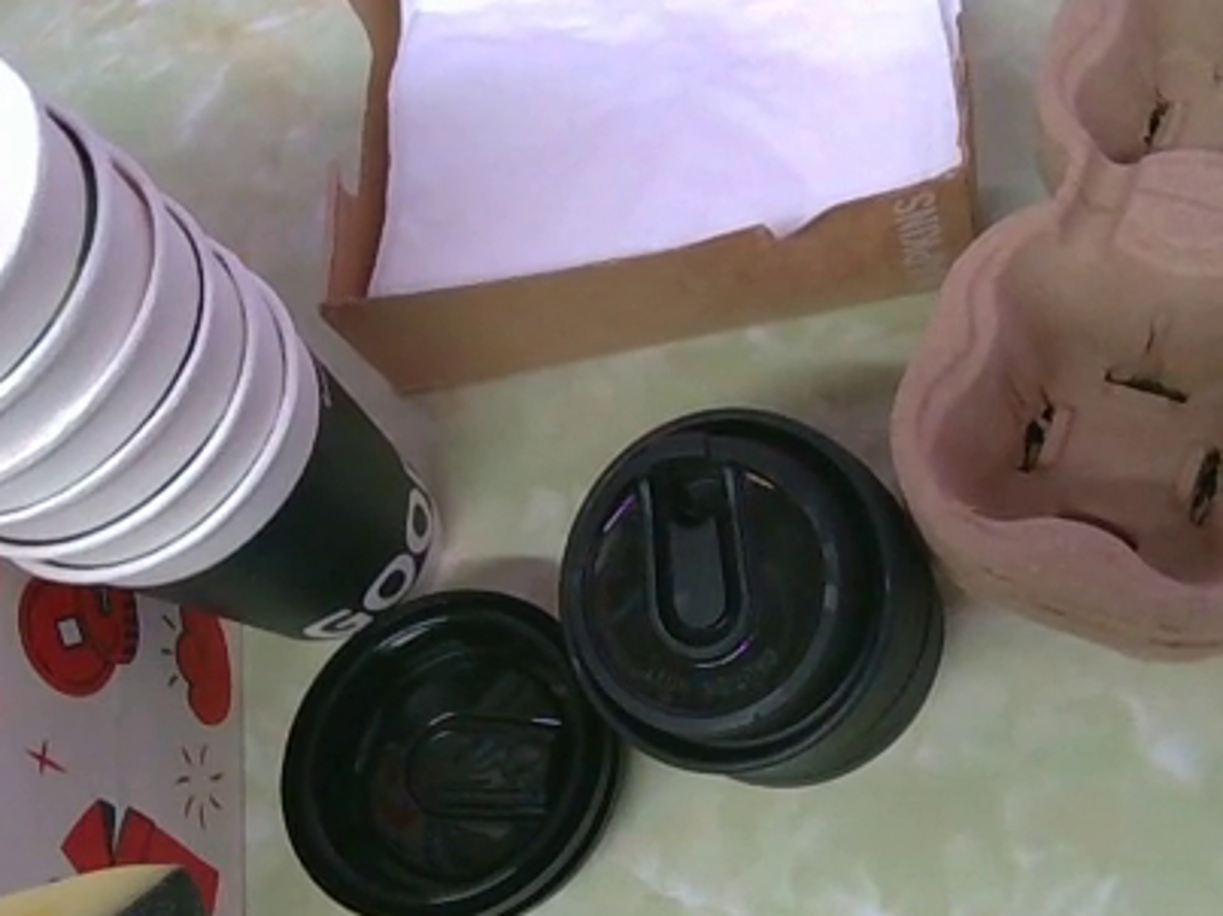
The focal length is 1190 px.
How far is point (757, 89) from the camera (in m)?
0.388
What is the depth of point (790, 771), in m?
0.293
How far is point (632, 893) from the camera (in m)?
0.323
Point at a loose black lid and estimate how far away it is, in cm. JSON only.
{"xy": [450, 759], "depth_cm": 32.5}
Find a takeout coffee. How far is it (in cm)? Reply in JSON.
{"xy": [748, 599], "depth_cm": 27.4}
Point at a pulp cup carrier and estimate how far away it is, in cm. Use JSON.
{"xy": [1188, 298], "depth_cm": 29.7}
